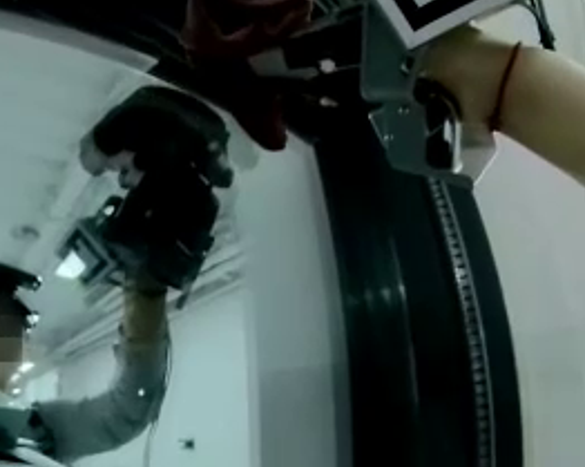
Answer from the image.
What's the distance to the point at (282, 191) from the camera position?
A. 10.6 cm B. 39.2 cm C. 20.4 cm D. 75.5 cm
D
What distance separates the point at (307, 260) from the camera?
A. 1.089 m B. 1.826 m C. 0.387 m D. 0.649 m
D
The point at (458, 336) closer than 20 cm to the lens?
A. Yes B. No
B
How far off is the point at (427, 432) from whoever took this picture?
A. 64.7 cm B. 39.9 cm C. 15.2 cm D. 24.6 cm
B
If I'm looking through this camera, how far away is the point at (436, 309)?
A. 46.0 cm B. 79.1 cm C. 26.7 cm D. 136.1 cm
A
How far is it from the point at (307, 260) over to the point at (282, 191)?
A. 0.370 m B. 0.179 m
B
